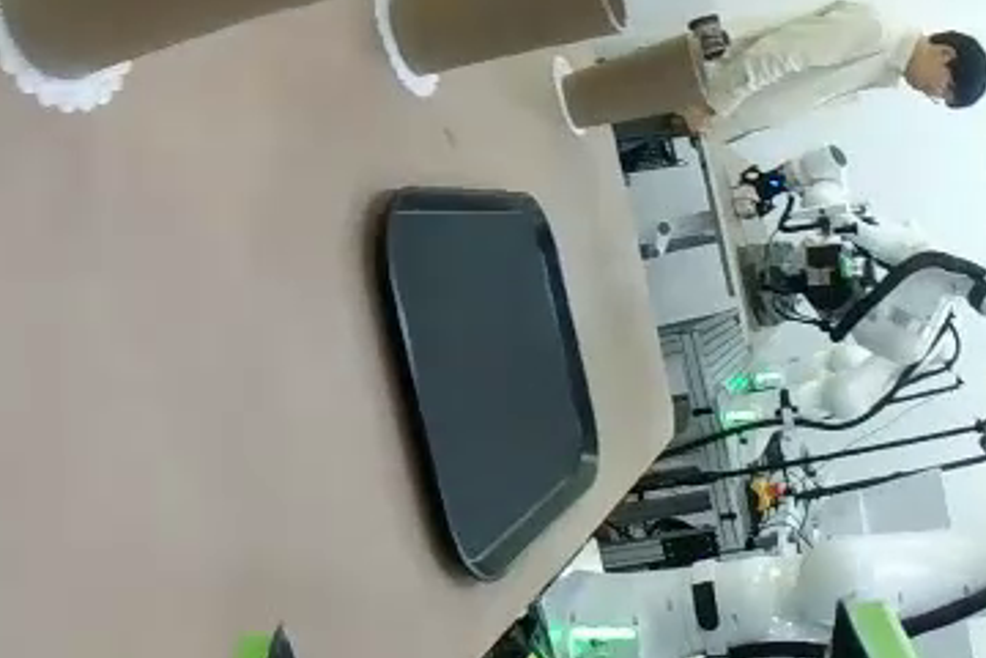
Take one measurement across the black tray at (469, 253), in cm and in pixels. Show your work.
Physical size ~ 27.2 cm
Opposite edges: (452, 190), (530, 537)
Size in pixels = sqrt((530 - 452)**2 + (537 - 190)**2) = 356 px
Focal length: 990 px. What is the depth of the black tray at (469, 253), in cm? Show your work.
Distance = focal length * physical size / size in pixels = 990 * 27.2 / 356 = 75.6 cm
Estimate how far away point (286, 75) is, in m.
0.56
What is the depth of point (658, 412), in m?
1.32
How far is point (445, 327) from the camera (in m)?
0.69
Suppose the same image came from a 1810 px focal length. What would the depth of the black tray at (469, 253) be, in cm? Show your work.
Distance = focal length * physical size / size in pixels = 1810 * 27.2 / 356 = 138.3 cm
